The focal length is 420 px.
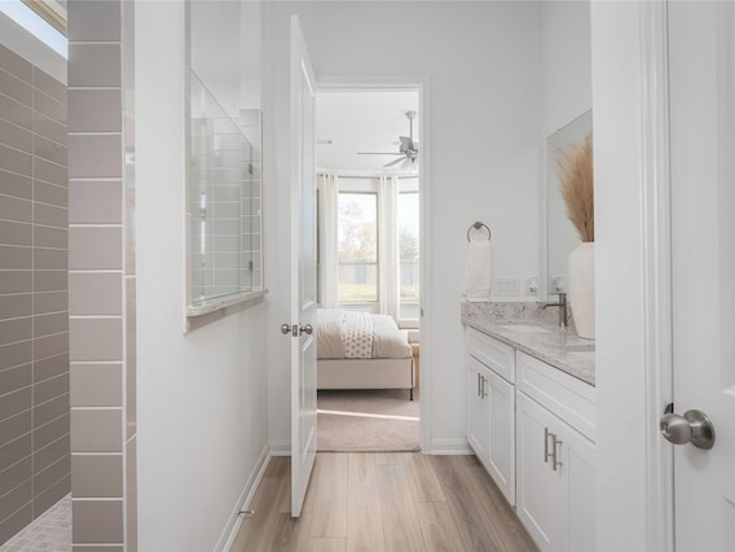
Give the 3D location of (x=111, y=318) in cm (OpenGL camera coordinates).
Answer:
(-60, -10, -96)

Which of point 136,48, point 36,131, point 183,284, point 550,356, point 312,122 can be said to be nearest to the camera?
point 136,48

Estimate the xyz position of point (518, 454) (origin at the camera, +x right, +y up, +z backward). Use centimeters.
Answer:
(67, -80, -189)

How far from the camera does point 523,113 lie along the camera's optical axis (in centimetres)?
279

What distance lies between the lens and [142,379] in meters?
1.05

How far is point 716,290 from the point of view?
0.74m

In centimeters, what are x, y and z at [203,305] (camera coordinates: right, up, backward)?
(-58, -10, -144)

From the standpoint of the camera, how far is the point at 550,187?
2.69 metres

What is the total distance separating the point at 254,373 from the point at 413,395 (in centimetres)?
204

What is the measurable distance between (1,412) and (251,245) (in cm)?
135

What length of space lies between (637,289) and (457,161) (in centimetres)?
204

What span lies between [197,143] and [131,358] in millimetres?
831

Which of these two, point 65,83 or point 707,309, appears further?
point 65,83

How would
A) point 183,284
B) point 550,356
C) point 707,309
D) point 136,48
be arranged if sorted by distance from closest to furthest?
point 707,309, point 136,48, point 183,284, point 550,356

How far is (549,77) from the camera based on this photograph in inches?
106

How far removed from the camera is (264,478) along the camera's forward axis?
2.37m

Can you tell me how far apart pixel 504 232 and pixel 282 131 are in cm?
160

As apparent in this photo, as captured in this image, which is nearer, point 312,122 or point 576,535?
point 576,535

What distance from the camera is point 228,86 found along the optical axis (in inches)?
82.0

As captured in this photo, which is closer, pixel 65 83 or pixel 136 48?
pixel 136 48

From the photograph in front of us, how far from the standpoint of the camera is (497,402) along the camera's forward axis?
7.09 ft

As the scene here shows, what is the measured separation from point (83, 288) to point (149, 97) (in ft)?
1.72

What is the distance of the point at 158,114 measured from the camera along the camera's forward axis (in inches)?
44.7
